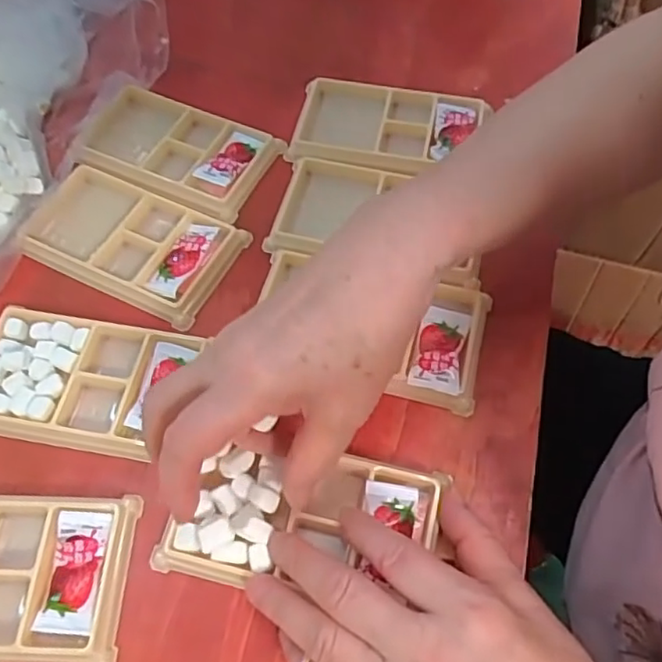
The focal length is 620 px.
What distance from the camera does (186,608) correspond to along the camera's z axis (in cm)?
30.1

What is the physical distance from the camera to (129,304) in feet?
1.270

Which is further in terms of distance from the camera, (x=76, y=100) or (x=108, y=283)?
(x=76, y=100)

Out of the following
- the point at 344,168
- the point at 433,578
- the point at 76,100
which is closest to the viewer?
the point at 433,578

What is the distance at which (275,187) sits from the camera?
429 mm

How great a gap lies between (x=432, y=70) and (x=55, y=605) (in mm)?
440

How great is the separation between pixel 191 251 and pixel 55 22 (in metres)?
0.196

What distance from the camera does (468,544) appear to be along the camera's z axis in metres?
0.292

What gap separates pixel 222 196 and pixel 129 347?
0.119 meters

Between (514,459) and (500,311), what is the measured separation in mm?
94

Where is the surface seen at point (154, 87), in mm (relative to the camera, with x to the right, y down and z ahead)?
(-131, -182, 463)

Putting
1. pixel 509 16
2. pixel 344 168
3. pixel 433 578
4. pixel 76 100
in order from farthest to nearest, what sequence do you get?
pixel 509 16
pixel 76 100
pixel 344 168
pixel 433 578

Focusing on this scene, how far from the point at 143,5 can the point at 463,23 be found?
25.9 cm

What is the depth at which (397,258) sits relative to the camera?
0.839 feet

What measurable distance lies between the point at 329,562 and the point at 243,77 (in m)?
0.378

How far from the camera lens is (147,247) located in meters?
0.401

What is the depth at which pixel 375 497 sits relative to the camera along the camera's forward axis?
315 mm

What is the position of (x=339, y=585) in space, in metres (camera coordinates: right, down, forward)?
(0.003, 0.105, 0.256)

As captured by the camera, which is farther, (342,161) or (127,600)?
(342,161)

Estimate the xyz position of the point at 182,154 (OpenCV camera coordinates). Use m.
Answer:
(-0.106, -0.127, 0.444)

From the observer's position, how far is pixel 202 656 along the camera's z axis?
29.1 centimetres

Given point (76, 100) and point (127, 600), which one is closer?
point (127, 600)

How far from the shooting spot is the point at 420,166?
42.2cm
